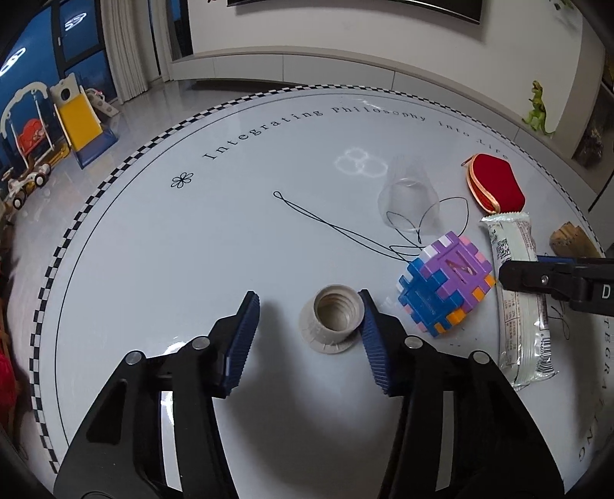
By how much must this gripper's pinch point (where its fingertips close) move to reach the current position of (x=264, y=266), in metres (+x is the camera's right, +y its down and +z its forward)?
(-0.027, -0.021, 0.013)

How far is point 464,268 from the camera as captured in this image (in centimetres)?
9.9

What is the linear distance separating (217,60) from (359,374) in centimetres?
191.6

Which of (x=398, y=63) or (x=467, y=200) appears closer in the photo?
(x=467, y=200)

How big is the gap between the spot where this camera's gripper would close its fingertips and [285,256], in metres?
0.036

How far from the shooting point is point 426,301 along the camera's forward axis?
4.22 inches

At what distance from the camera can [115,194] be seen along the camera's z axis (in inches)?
7.31

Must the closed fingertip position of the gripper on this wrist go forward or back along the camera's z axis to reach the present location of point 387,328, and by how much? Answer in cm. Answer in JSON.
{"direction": "back", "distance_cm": 4.6}

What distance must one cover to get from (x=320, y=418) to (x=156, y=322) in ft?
0.353

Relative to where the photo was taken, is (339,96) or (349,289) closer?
(349,289)

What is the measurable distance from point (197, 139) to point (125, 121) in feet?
7.159

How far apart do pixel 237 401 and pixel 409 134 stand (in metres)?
0.318

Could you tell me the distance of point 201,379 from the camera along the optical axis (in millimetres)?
58

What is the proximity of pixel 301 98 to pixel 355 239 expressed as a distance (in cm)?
27.7

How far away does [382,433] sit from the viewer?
8.6 centimetres

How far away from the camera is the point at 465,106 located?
763 millimetres

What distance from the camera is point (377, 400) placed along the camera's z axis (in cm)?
9.7

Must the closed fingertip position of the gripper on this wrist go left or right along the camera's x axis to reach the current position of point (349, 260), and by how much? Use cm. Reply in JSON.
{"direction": "right", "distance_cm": 2.5}

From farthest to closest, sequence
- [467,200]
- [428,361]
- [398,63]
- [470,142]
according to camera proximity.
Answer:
1. [398,63]
2. [470,142]
3. [467,200]
4. [428,361]

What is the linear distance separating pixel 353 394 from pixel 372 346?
1.36 inches

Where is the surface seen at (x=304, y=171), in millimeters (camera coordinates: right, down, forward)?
(-4, -64, 201)

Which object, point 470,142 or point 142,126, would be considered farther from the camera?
point 142,126

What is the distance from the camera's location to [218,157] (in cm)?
21.5

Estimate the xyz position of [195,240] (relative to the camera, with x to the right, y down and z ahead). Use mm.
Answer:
(-79, -3, 154)

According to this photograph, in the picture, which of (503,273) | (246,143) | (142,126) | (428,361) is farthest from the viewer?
(142,126)

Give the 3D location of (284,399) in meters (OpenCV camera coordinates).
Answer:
(-0.012, 0.075, 0.098)

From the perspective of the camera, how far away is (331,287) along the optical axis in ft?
0.349
